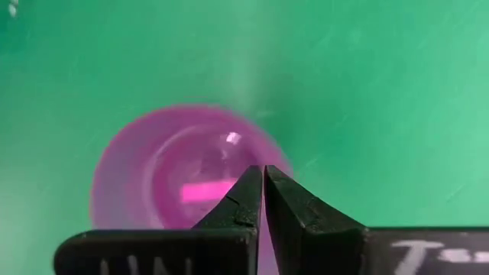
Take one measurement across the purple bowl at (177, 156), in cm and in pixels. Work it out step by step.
Physical span ≈ 14.4 cm
Edge pixels: (90, 211), (255, 125)
Span in the image = sqrt((255 - 90)^2 + (211 - 125)^2) = 186 px
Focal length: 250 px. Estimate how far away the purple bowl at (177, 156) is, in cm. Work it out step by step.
Distance from the camera = focal length * physical span / span in the image = 250 * 14.4 / 186 = 19.4 cm
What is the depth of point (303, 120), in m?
0.174
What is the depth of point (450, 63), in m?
0.162
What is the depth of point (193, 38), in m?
0.178
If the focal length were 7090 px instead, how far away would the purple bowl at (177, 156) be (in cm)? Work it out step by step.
Distance from the camera = focal length * physical span / span in the image = 7090 * 14.4 / 186 = 548.9 cm
